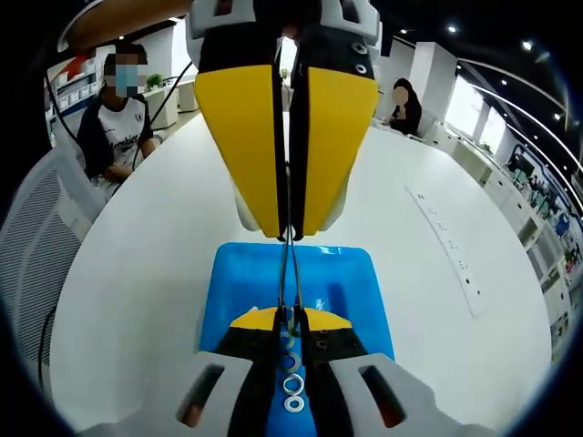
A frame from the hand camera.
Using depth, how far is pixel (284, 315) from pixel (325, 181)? 9.0 centimeters
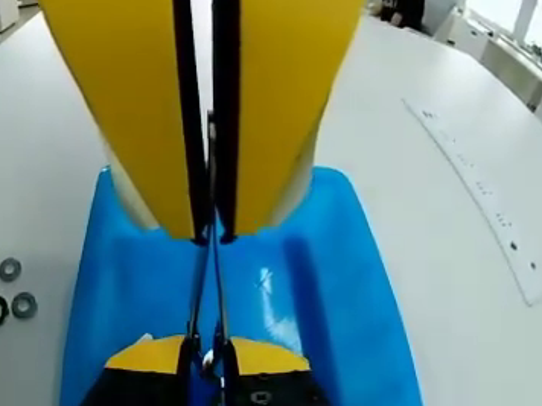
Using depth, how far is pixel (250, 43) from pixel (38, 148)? 23.5 centimeters
